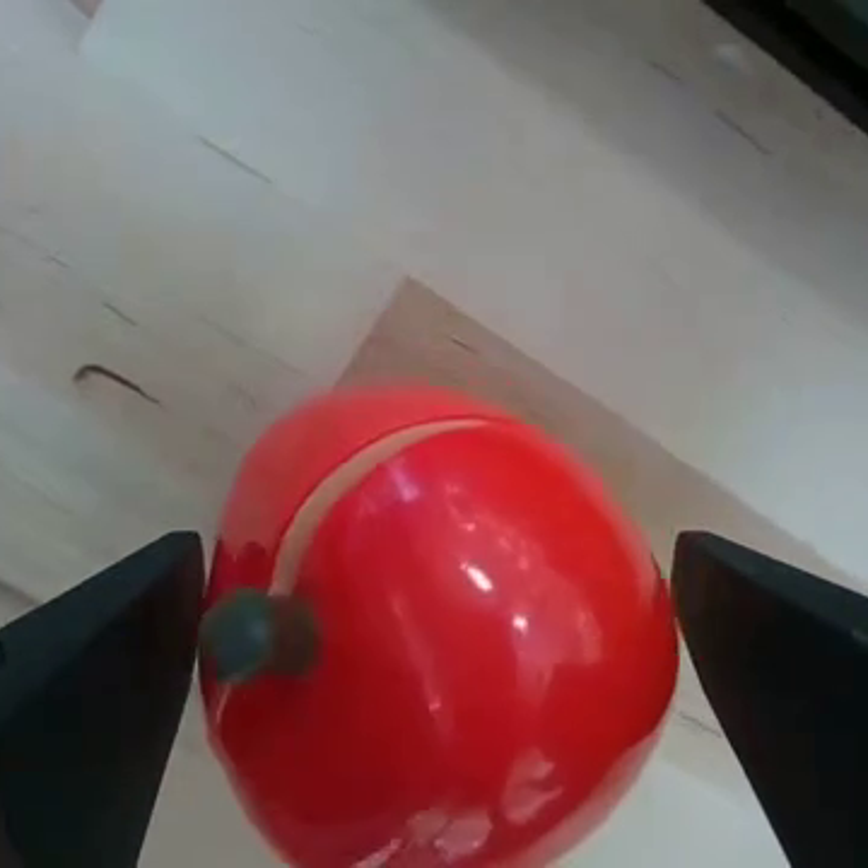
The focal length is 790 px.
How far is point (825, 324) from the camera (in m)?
0.119
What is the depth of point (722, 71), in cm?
10.9
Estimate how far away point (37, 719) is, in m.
0.062
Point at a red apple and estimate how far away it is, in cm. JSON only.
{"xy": [440, 630], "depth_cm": 7.7}
